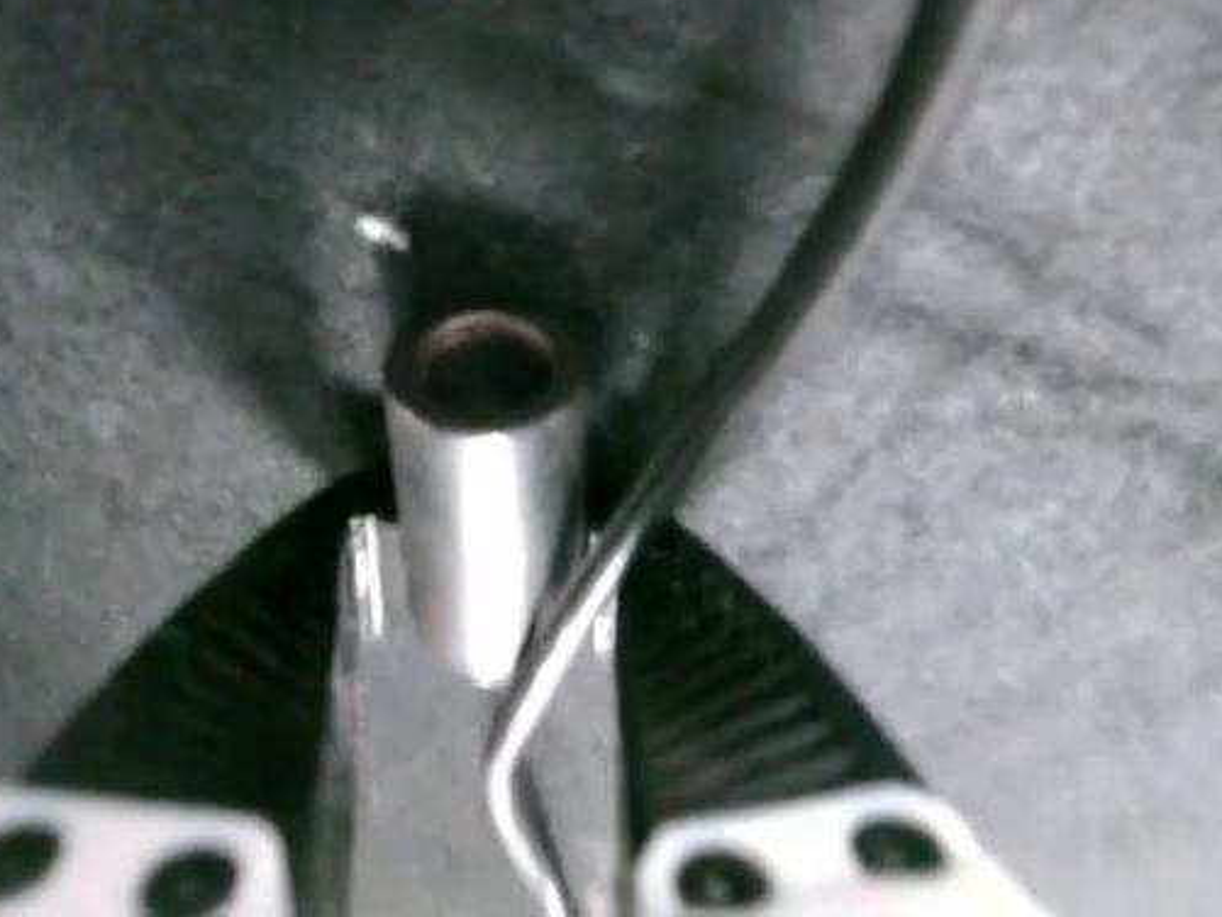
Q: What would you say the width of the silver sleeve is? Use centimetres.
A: About 1.9 cm.
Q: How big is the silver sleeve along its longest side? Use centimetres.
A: 4.1 cm, roughly.
